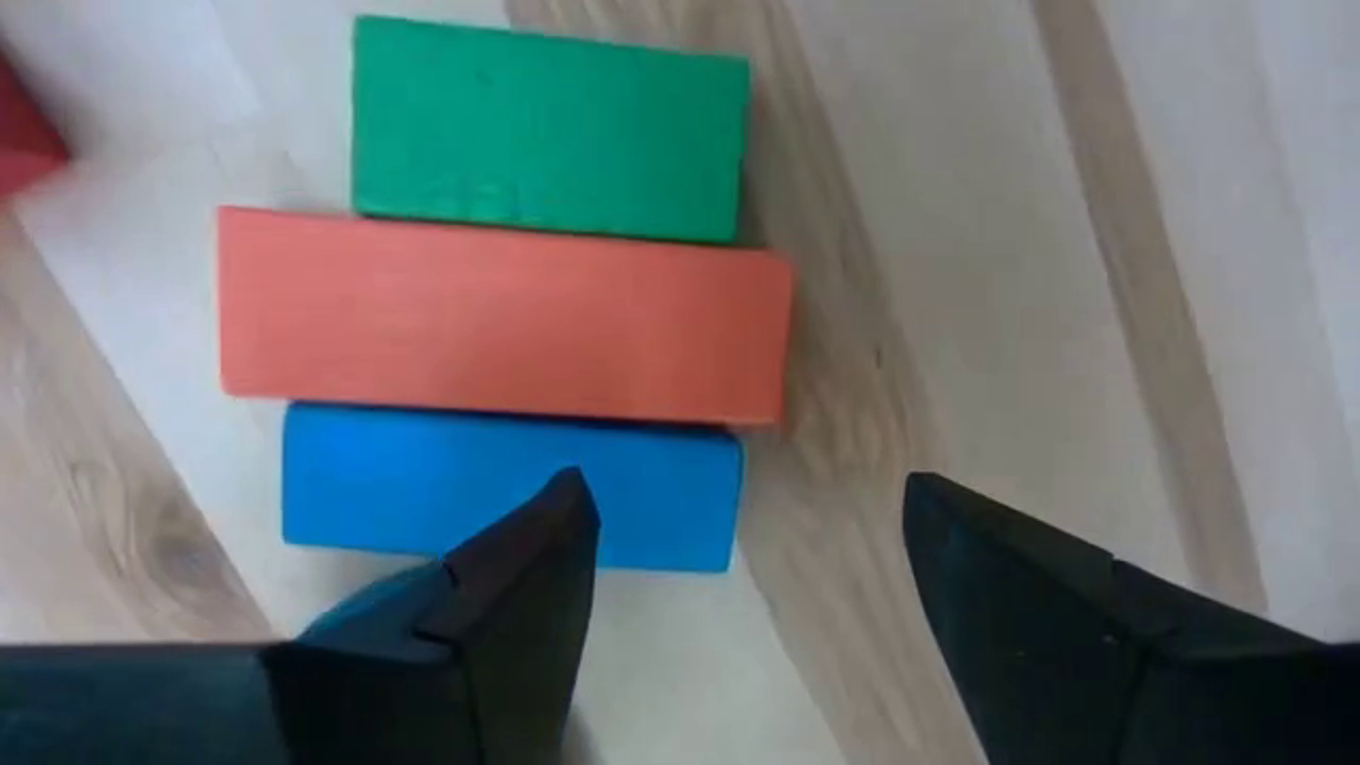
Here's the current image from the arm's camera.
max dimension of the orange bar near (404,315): 3.5 in.
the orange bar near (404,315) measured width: 1.1 in.
